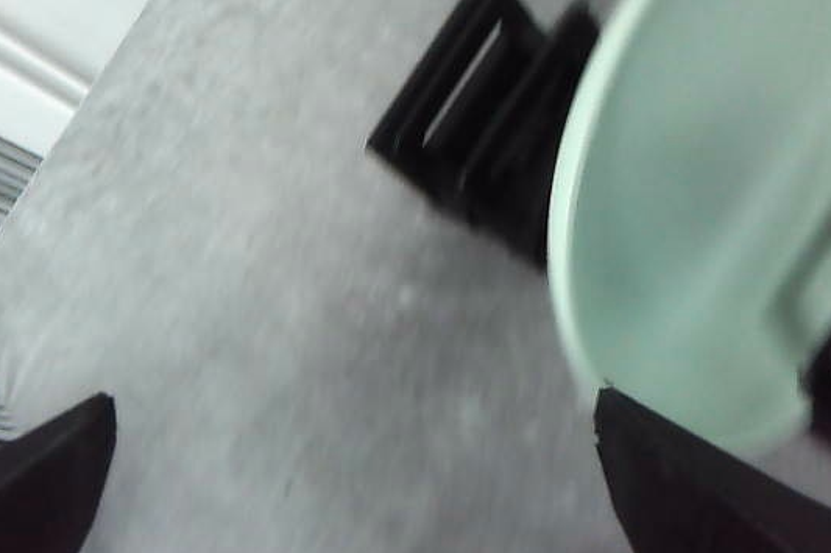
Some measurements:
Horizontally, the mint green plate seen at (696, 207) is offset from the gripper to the right.
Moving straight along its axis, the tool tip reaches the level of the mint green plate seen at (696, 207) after 131 millimeters.
